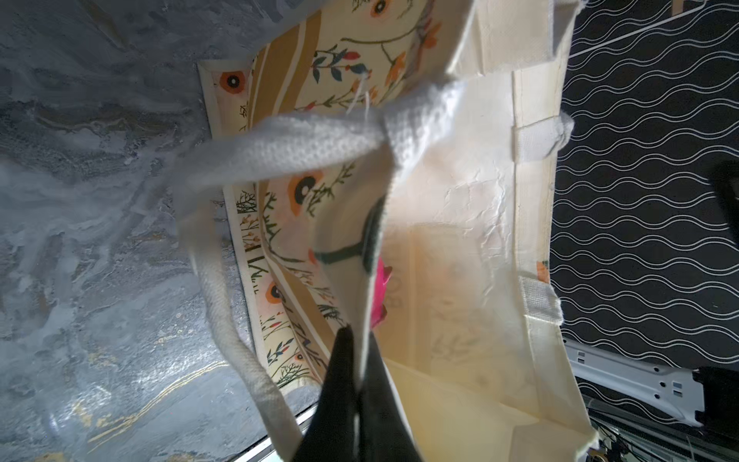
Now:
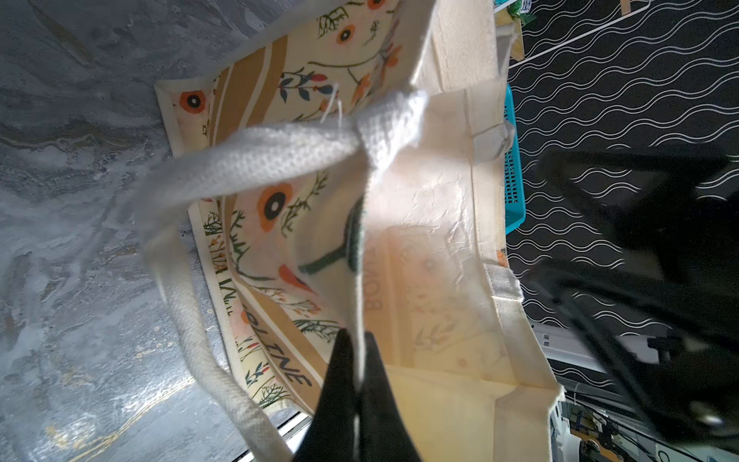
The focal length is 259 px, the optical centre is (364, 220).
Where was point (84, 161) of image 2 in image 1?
[116, 145]
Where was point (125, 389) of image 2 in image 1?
[147, 372]
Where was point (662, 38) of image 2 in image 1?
[714, 42]
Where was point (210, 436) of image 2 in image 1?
[225, 424]
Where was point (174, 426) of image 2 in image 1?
[191, 412]
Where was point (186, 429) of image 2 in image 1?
[203, 415]
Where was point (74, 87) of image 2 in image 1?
[108, 71]
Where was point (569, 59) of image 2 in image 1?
[607, 61]
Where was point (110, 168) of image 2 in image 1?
[140, 153]
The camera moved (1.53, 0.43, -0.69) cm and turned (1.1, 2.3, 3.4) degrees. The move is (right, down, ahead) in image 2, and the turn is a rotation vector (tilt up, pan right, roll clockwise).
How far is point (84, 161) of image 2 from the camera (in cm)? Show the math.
Match in image 1: (116, 145)
Lens distortion: small
With the camera's turn undone = (116, 145) rotated by (-1.1, -2.3, -3.4) degrees = (92, 163)
Disparity in x = 92 - 84 = 8 px, too small to triangulate
Depth by eye ~ 23.4 cm
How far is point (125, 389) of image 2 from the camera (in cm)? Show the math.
Match in image 1: (147, 372)
Lens distortion: small, but non-square pixels can throw off triangulation
Depth by eye ~ 23.1 cm
